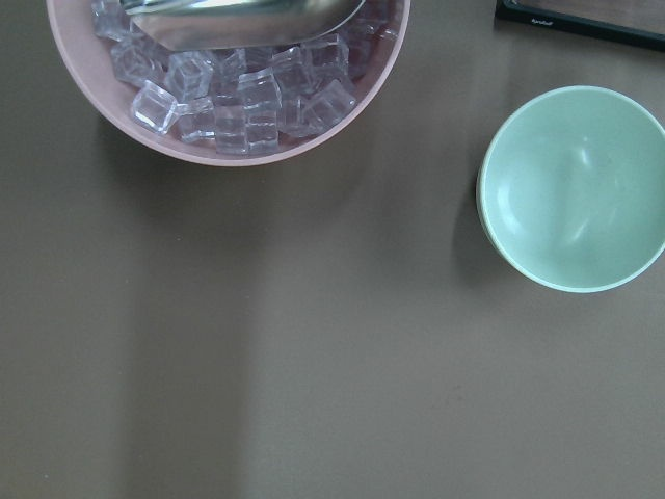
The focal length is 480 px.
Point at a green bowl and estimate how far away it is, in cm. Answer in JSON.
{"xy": [572, 198], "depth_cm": 36.3}
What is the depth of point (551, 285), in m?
0.313
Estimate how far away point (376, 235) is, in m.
0.365
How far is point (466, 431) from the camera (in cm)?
37.0
